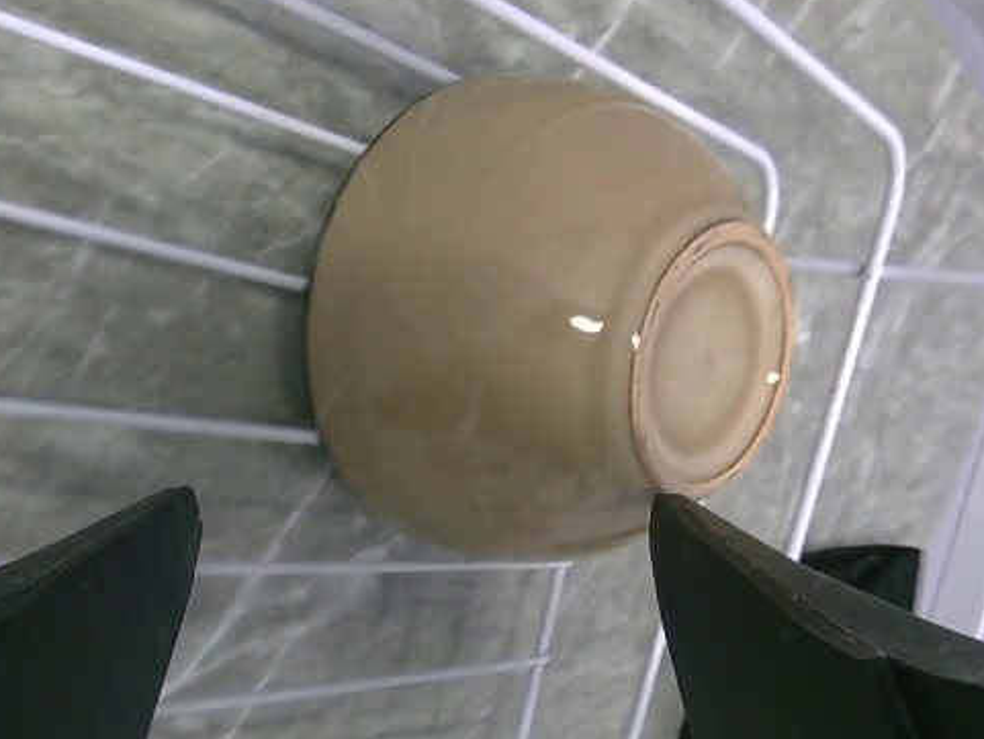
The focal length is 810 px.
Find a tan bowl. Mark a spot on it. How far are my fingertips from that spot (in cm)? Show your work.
Where the fingertips would meet: at (418, 509), depth ≈ 14.9 cm
Tan bowl: at (534, 314), depth ≈ 13.9 cm
Forward = object depth − fingertip depth = 13.9 − 14.9 = -1.0 cm
Right of the fingertips ≈ 2.0 cm
Down from the fingertips ≈ -3.5 cm
Distance = √(forward² + right² + down²) = √((-1.0)² + 2.0² + (-3.5)²) = 4.2 cm
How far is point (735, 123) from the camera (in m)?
0.27
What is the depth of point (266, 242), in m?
0.18
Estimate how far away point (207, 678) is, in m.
0.20
